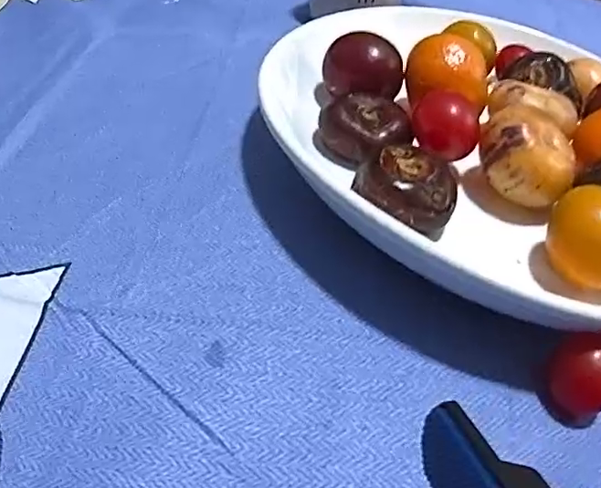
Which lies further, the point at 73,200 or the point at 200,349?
the point at 73,200

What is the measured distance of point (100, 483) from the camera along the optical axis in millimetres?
140

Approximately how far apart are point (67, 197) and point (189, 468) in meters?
0.14

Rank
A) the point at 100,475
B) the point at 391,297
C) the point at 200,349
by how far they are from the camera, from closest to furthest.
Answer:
1. the point at 100,475
2. the point at 200,349
3. the point at 391,297

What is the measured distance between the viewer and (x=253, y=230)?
0.22 m

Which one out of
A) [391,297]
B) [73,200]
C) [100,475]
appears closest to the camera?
[100,475]

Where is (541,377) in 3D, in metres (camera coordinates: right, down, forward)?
(0.085, 0.045, 0.180)

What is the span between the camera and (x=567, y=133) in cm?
24.0

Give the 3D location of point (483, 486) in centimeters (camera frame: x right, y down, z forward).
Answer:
(3.3, 4.1, 8.7)

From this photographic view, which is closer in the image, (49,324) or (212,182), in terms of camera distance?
(49,324)

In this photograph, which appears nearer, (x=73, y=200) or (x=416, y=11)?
(x=73, y=200)

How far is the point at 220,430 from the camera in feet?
0.52

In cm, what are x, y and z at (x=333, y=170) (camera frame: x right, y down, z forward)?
(1.4, -3.1, 23.8)

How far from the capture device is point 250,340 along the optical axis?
18.2 centimetres

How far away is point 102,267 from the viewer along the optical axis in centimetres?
20.1

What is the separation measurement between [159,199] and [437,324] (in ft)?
0.41

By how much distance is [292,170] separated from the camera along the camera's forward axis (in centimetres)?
25.1

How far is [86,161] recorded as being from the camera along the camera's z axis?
0.25 meters

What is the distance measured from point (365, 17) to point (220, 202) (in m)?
0.16

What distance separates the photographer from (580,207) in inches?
7.29

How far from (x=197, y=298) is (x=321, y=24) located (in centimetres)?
18.0

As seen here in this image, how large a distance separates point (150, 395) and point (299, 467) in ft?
0.17

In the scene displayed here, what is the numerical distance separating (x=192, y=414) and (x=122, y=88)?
0.682ft
